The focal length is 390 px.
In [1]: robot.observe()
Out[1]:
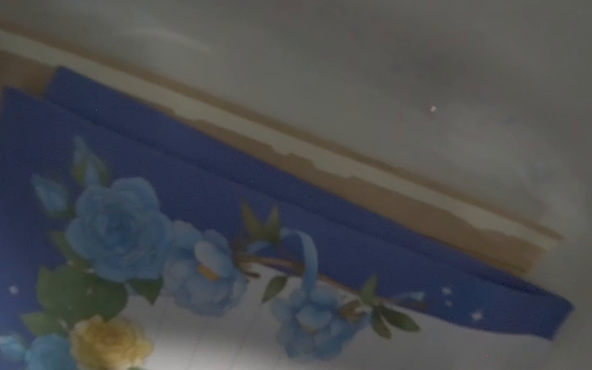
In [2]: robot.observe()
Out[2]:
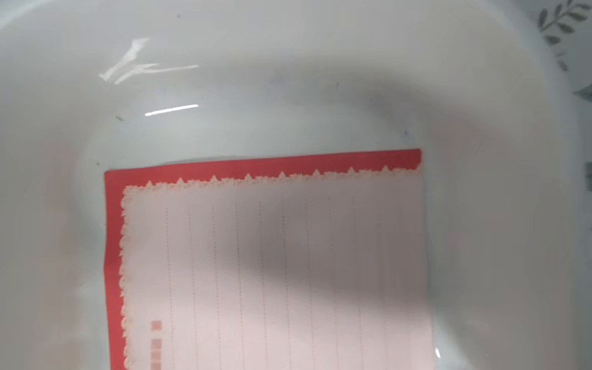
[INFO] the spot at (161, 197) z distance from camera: 15.4 cm.
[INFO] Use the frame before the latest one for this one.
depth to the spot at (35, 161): 7.9 cm.
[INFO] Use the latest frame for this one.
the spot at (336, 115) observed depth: 15.6 cm.
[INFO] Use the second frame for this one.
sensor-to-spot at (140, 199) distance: 15.4 cm.
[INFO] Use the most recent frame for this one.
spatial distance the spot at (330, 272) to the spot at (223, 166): 5.8 cm.
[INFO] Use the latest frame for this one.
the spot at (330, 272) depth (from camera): 15.0 cm.
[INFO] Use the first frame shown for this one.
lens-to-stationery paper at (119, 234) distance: 8.5 cm.
